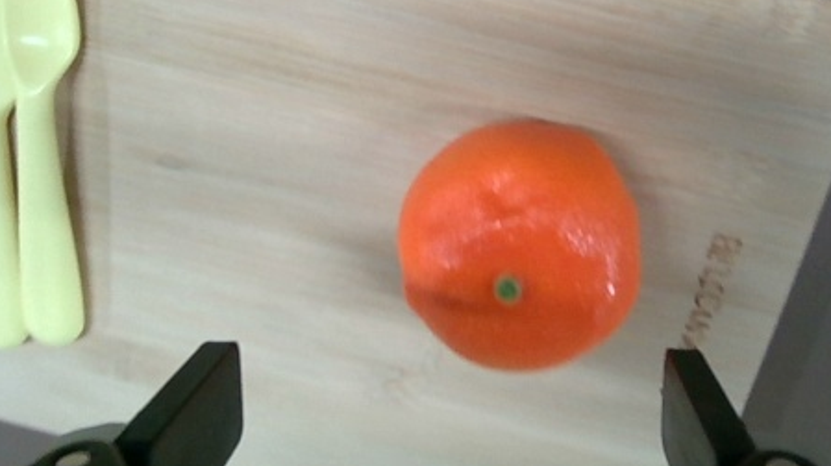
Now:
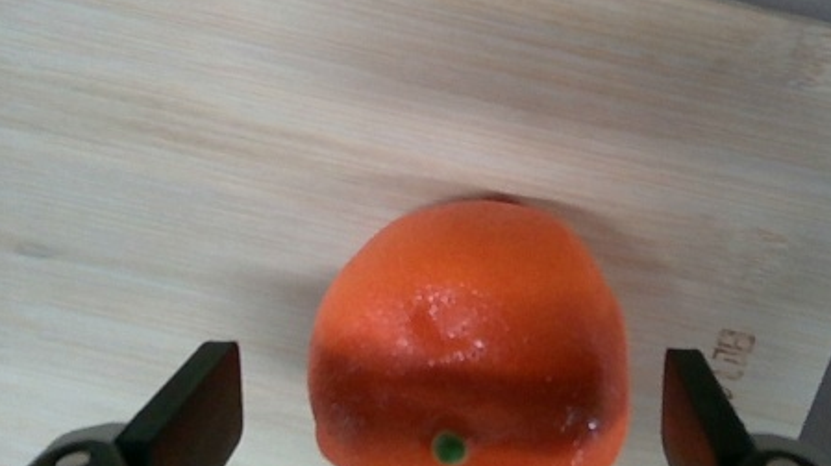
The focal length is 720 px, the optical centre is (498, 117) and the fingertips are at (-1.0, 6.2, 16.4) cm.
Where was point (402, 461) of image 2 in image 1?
[471, 299]
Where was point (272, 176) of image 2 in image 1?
[362, 105]
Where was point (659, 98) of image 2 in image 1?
[667, 46]
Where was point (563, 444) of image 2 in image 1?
[590, 294]
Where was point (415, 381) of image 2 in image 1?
[483, 239]
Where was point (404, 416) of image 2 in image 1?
[474, 265]
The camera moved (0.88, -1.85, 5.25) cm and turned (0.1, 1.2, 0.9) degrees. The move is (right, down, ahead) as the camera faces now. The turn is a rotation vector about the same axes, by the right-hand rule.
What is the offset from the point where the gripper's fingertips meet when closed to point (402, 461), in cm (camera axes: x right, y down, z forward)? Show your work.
Same point in image 1: (471, 299)
Lens distortion: small
With the camera's turn undone = (471, 299) rotated by (-0.1, -1.2, -0.9) degrees = (459, 301)
Disparity in y = 301 - 461 = -160 px
Pixels from centre = 301 - 117 = 184 px
Depth = (focal length * move down - pixels from centre * move ahead) / disparity = (720 * (-1.85) - 184 * 5.25) / (-160) = (-1332 - 966) / (-160) = -2298 / (-160) = 14.4 cm
Right of the camera = (x - centre x) * depth / focal length = (402 - 498) * 14.4 / 720 = -1.9 cm
Down from the camera = (y - centre y) * depth / focal length = (461 - 117) * 14.4 / 720 = 6.9 cm
Offset = (right, down, depth) - fingertips = (-1.9, 6.9, 14.4) - (-1.0, 6.2, 16.4) = (-0.9, 0.7, -2.0) cm
Between the fingers? yes
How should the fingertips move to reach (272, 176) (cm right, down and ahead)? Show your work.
Same point in image 1: (362, 105)
Lens distortion: small
With the camera's turn undone = (362, 105) rotated by (-0.1, -1.2, -0.9) degrees = (346, 108)
Disparity in x = 346 - 272 = 74 px
Pixels from centre = 346 - 498 = -152 px
Depth = (focal length * move right - pixels from centre * move ahead) / disparity = (720 * 0.88 - (-152) * 5.25) / 74 = (633.6 - (-798)) / 74 = 1431.6 / 74 = 19.3 cm
Right of the camera = (x - centre x) * depth / focal length = (272 - 498) * 19.3 / 720 = -6.1 cm
Down from the camera = (y - centre y) * depth / focal length = (176 - 117) * 19.3 / 720 = 1.6 cm
Offset = (right, down, depth) - fingertips = (-6.1, 1.6, 19.3) - (-1.0, 6.2, 16.4) = (-5.1, -4.6, 2.9) cm
Between the fingers? no
